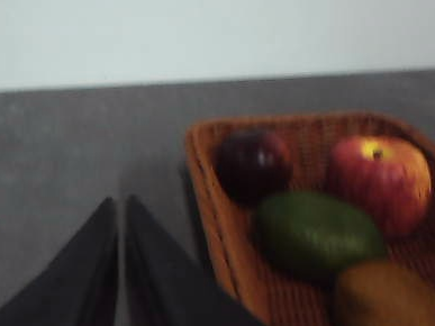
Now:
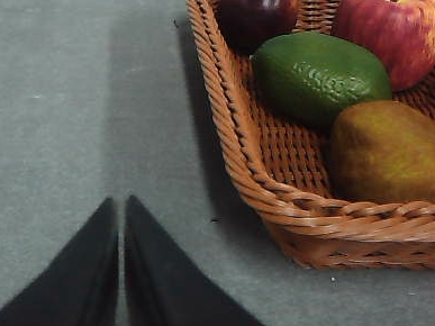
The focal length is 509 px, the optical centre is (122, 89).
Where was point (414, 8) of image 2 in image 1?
[396, 164]
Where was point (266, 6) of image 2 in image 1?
[261, 161]
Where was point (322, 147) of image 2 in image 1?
[326, 305]
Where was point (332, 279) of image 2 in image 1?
out of view
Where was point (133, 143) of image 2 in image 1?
hidden
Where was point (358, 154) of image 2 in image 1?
[357, 321]
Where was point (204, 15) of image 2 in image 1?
[203, 173]
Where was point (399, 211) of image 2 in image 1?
out of view
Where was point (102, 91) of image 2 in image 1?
hidden
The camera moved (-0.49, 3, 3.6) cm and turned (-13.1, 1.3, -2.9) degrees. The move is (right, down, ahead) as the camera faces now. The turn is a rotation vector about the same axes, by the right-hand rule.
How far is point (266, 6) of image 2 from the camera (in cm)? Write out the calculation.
In image 1: (261, 161)
Lens distortion: small
With the camera's turn undone = (261, 161) rotated by (13.1, -1.3, 2.9) degrees = (247, 51)
Shift in y = 51 - 6 = 45 px
Pixels from centre = 51 - 89 = -38 px
Depth = (focal length × move down - pixels from centre × move ahead) / shift = (509 × 3 - (-38) × 3.6) / 45 = (1527 - (-136.8)) / 45 = 1663.8 / 45 = 37.0 cm
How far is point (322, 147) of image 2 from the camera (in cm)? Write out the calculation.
In image 1: (326, 305)
Lens distortion: small
With the camera's turn undone = (326, 305) rotated by (13.1, -1.3, 2.9) degrees = (292, 185)
Shift in y = 185 - 147 = 38 px
Pixels from centre = 185 - 89 = 96 px
Depth = (focal length × move down - pixels from centre × move ahead) / shift = (509 × 3 - 96 × 3.6) / 38 = (1527 - 345.6) / 38 = 1181.4 / 38 = 31.1 cm
